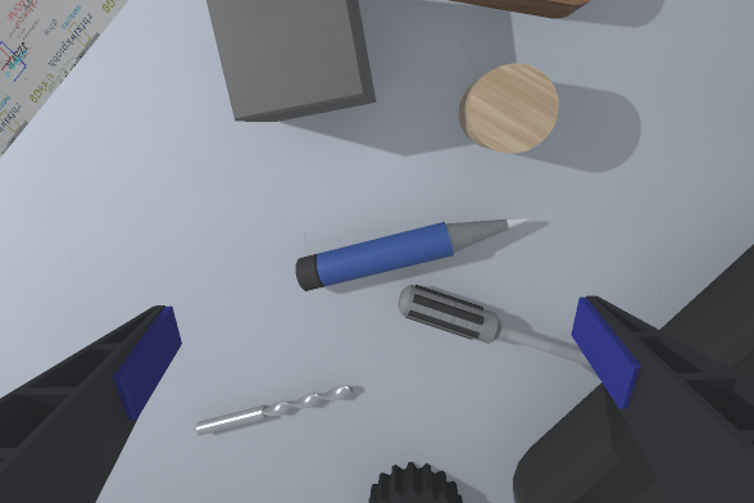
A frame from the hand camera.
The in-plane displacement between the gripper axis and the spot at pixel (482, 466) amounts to six centimetres to the right and fifteen centimetres down.
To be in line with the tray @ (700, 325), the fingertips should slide fourteen centimetres to the right.
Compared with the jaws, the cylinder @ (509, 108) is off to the right.
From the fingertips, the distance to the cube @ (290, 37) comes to ten centimetres.
